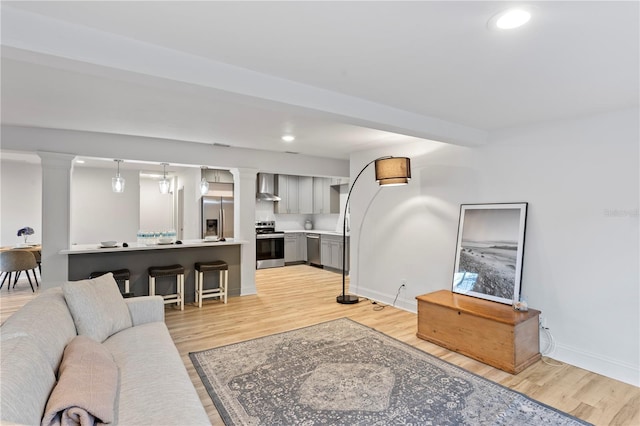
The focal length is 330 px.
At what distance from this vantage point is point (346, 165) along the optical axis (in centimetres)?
677

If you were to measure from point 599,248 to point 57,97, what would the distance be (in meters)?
5.18

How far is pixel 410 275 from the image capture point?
4.73 meters

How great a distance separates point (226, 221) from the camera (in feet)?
24.4

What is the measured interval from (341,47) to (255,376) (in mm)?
2617

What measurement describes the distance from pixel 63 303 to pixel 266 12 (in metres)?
2.36

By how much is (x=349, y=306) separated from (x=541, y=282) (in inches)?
98.6

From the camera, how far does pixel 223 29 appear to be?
5.83ft

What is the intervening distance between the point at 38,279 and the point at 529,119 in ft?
28.3

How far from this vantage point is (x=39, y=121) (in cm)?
375

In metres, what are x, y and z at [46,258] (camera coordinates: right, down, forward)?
(-3.43, 0.57, 4.10)

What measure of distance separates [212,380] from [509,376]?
2552mm

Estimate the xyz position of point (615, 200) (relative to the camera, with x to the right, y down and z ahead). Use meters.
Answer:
(2.66, -0.11, 2.95)

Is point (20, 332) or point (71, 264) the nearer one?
point (20, 332)

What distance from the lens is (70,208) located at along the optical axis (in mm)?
4246

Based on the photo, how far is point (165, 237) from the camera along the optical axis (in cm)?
501

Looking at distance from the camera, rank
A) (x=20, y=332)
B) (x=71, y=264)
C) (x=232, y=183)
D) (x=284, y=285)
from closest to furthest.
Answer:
(x=20, y=332) → (x=71, y=264) → (x=284, y=285) → (x=232, y=183)

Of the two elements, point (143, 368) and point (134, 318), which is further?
point (134, 318)

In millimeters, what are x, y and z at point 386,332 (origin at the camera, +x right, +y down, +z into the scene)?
(787, 1414, 3871)

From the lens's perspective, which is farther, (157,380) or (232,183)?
(232,183)

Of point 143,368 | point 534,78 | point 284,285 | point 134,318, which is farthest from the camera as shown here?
point 284,285

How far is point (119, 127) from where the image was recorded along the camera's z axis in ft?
13.2

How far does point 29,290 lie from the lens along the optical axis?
5.69m
